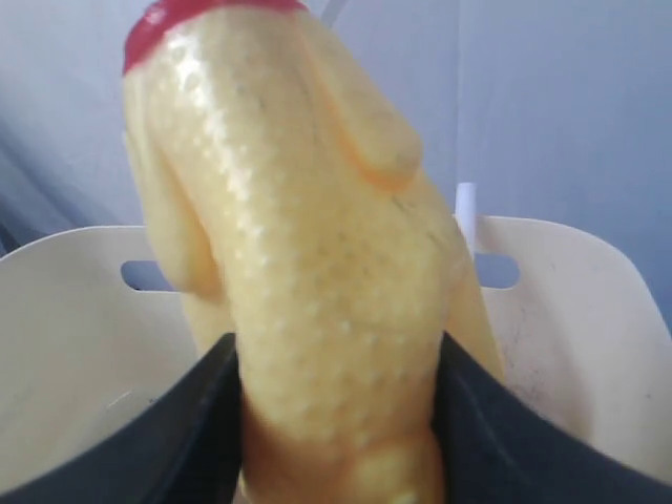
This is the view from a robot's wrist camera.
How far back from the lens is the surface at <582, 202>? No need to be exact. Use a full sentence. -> The camera sees the surface at <582, 202> at a depth of 17 in.
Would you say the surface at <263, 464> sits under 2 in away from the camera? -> No.
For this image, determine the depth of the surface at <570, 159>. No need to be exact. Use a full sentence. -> In camera coordinates, the surface at <570, 159> has a depth of 16 in.
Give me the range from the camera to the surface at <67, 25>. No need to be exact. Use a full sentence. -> The camera is separated from the surface at <67, 25> by 18 in.
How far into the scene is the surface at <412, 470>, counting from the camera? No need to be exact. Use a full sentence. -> The z-distance from the camera to the surface at <412, 470> is 4 in.
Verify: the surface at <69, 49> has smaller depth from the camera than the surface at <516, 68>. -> No.
